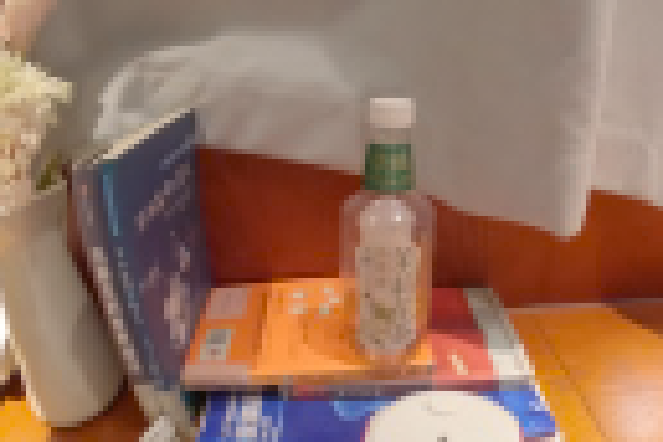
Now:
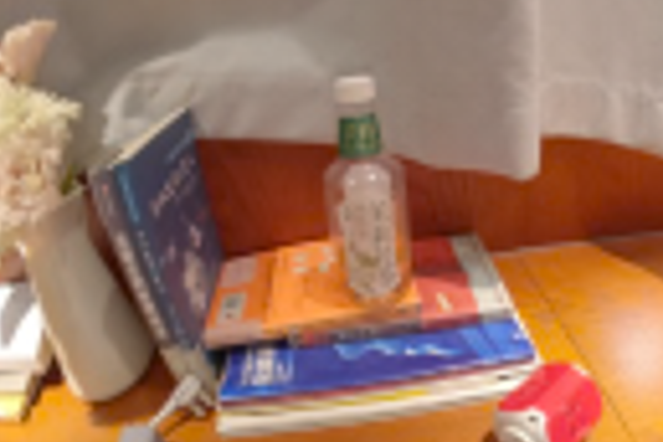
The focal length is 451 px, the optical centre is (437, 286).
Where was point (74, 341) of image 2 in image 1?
[38, 357]
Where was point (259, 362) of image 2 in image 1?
[244, 411]
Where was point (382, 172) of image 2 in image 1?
[409, 212]
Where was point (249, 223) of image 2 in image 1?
[243, 249]
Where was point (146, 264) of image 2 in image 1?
[123, 286]
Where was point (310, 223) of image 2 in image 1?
[314, 259]
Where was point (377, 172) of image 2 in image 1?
[404, 211]
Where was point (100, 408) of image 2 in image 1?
[61, 434]
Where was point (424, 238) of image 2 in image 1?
[438, 289]
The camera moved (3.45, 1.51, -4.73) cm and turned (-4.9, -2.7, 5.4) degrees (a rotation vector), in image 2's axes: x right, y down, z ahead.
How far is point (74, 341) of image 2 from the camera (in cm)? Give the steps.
In image 1: (38, 357)
Lens distortion: too large to triangulate
Estimated depth ≈ 33.5 cm
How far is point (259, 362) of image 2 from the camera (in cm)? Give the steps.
In image 1: (244, 411)
Lens distortion: too large to triangulate
Estimated depth ≈ 39.1 cm
